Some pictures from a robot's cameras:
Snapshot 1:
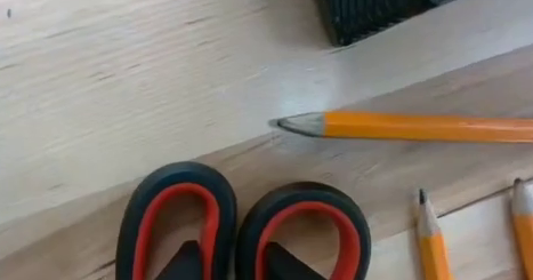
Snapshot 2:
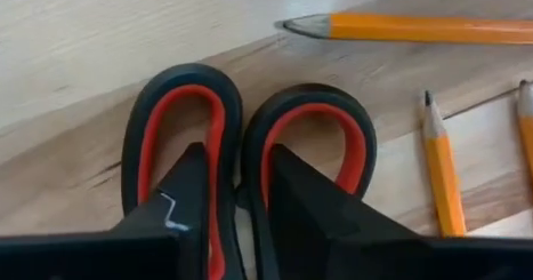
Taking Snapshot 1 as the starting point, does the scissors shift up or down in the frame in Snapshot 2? Up.
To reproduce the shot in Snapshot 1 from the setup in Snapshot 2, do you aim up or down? Up.
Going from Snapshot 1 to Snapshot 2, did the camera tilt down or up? Down.
